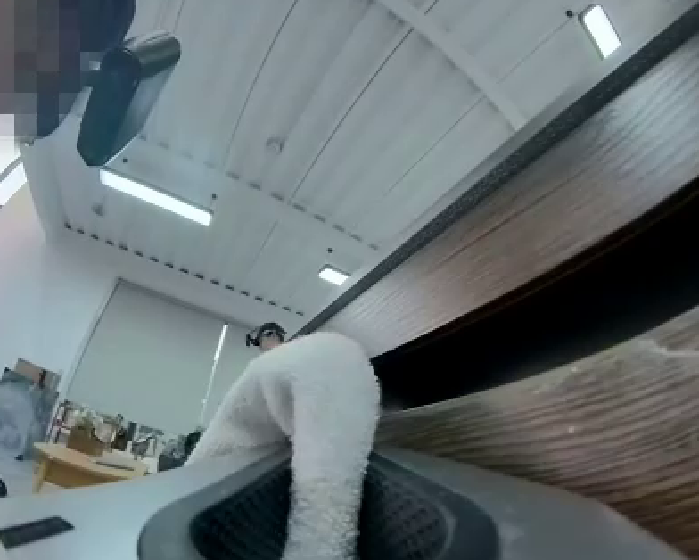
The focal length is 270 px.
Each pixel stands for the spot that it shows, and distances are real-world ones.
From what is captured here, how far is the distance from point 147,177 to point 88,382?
276.7 centimetres

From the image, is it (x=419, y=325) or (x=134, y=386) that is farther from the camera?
(x=134, y=386)

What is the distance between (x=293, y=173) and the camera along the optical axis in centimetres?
250.0

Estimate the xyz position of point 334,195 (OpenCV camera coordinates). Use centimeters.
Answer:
(-14.6, -86.7, 270.1)

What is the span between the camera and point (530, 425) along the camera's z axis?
7.4 centimetres

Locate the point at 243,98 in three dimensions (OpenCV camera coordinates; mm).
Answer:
(-832, -1504, 1903)

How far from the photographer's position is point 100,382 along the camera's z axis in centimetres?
255.5

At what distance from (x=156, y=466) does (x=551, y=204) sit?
148.63 inches

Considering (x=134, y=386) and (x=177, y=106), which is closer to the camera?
(x=177, y=106)

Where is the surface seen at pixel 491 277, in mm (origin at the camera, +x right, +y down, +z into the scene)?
(59, -2, 107)

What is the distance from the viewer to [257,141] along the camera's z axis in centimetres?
222.1

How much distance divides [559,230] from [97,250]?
4860 millimetres

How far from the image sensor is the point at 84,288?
9.151ft

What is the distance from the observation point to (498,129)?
207.9 cm

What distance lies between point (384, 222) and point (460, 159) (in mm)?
1017

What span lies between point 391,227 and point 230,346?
305.4 centimetres

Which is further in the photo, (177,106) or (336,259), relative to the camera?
(336,259)

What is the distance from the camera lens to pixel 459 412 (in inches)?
3.79

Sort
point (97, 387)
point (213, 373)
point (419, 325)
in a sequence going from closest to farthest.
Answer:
point (419, 325) < point (97, 387) < point (213, 373)

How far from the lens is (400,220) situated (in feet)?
9.654

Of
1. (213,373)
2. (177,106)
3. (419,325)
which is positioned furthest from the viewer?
(213,373)

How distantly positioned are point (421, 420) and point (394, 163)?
2.601m

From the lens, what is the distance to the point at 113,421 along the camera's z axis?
7.436 ft
